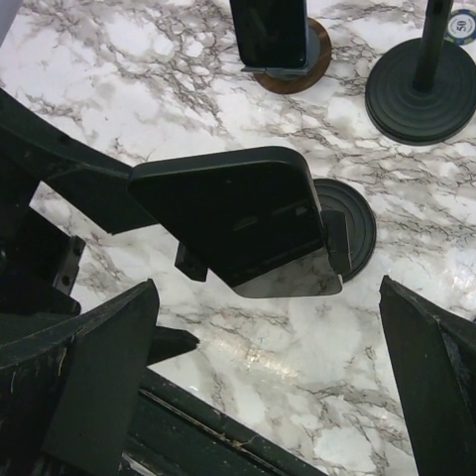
If this photo were flipped top-to-bottom, on which side would the phone stand @ (422, 94) appear, right or left? Answer: right
Gust hitting the phone stand @ (422, 94) on its outward-facing side: would it move left or right in the photo? Answer: left
